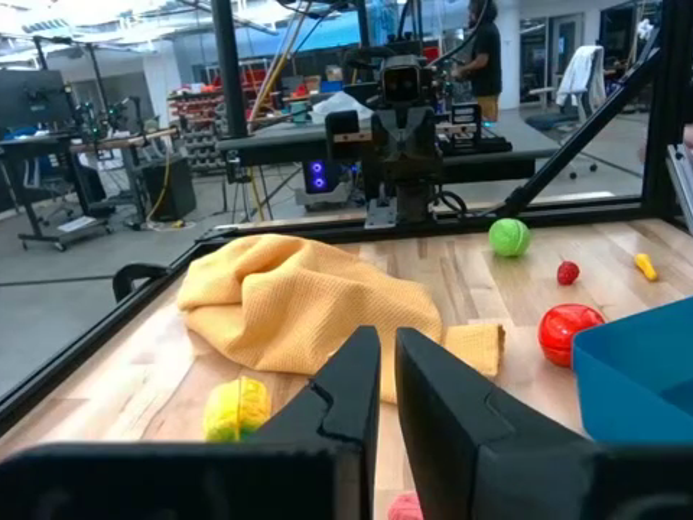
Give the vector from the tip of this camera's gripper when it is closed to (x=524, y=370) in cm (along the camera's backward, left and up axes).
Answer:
(-27.8, -13.9, -7.2)

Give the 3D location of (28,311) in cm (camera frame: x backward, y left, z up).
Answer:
(-266.9, 184.7, -29.8)

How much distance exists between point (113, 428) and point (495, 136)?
96.1 centimetres

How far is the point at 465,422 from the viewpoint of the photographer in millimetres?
62

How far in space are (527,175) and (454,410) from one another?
1.05 meters

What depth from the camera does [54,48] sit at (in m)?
4.33

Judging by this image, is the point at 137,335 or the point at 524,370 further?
the point at 137,335

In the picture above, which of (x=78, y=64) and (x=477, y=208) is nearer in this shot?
(x=477, y=208)

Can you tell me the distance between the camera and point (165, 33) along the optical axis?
169.42 inches

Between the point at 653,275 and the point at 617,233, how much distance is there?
0.516 ft

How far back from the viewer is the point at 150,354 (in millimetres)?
488

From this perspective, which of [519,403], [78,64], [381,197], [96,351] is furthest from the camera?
[78,64]

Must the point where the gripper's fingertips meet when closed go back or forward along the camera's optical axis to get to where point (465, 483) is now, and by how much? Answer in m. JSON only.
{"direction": "back", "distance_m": 0.050}

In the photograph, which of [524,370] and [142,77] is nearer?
[524,370]

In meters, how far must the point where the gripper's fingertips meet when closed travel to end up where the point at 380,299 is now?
0.33

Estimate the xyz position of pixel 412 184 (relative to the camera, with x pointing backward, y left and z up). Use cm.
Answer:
(-73.5, -10.2, 11.8)

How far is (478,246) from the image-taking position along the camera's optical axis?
0.68 meters

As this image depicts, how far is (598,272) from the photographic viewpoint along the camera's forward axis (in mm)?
559

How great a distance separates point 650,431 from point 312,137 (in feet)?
3.11

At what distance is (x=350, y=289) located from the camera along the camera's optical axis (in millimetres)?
430

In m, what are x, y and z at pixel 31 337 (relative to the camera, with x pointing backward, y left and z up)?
(-2.374, 1.629, -0.399)

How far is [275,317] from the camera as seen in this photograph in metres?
0.43

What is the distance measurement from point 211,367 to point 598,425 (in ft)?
1.09

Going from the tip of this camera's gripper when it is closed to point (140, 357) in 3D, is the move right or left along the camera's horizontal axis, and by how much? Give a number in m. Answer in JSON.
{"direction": "left", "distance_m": 0.224}

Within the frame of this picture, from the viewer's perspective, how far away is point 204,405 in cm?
39.8

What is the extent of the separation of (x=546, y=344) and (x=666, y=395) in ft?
0.30

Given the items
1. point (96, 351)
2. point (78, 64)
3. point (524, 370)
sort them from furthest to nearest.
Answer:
point (78, 64), point (96, 351), point (524, 370)
